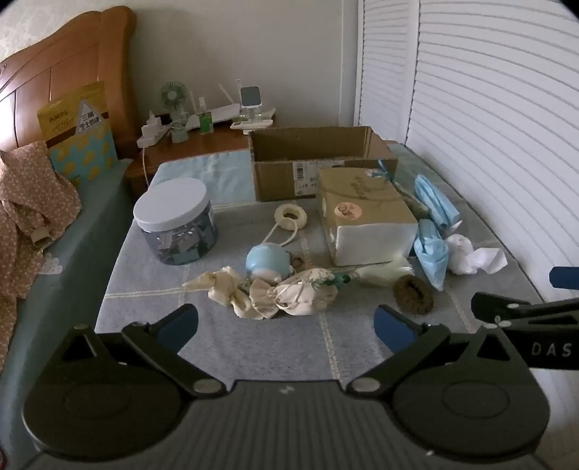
Operator: Is it the point at (353, 15) or the pale blue ball-shaped toy located at (266, 258) that's farther from the camera?
Robot: point at (353, 15)
Operator: Could you estimate how far the white-lidded jar located at (175, 220) is from the camera in mm? Leave out the unit.
Robot: 274
Operator: What's the z-distance of the grey checked mat located at (253, 347) from the camera in mm? Leave out the unit.
Robot: 234
Operator: In the actual world, the white-lidded jar located at (175, 220) is how far from the pale blue ball-shaped toy located at (266, 258) in mm? Leave out the unit.
Robot: 108
Operator: How far away does the point at (301, 179) sit from the point where this was shot in mm? Leave out the unit.
Robot: 380
Operator: what depth is the point at (173, 357) at
Give it in mm. Leave out the unit.
Robot: 71
Operator: If you measured from the camera, would the point at (443, 119) or the point at (339, 308) be closer?
Robot: point at (339, 308)
Operator: Which is nearer to the camera, would you say: the point at (463, 238) or the point at (113, 128)?
Robot: point at (463, 238)
